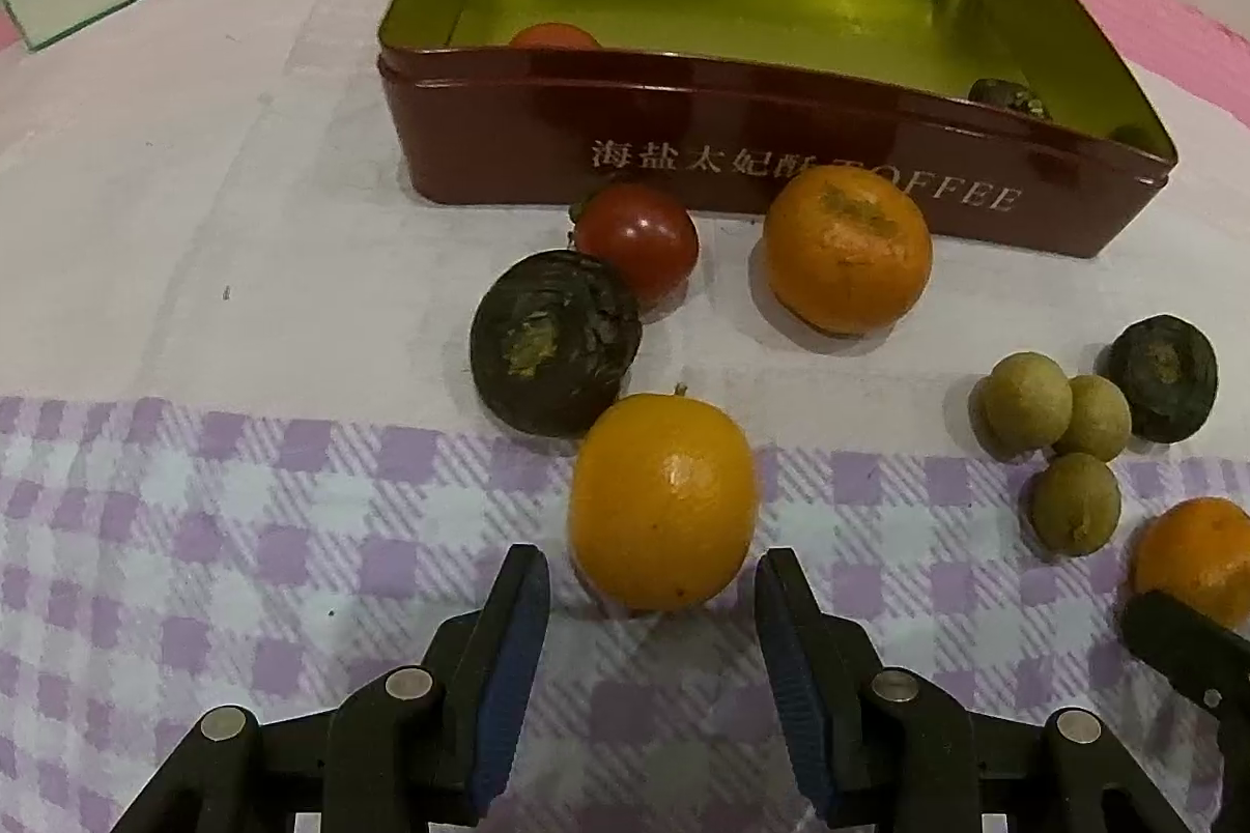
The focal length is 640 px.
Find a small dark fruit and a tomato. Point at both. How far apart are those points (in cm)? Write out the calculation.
Small dark fruit: pixel (1004, 94), depth ≈ 17.8 cm
Tomato: pixel (630, 226), depth ≈ 13.5 cm
Offset in the image plane ≈ 14.5 cm
Depth offset = 17.8 - 13.5 = 4.3 cm
Straight-line distance = sqrt(offset in the image plane^2 + depth offset^2) = sqrt(14.5^2 + 4.3^2) = 15.1 cm
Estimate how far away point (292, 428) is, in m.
0.133
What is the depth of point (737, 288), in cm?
15.9
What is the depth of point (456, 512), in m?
0.130
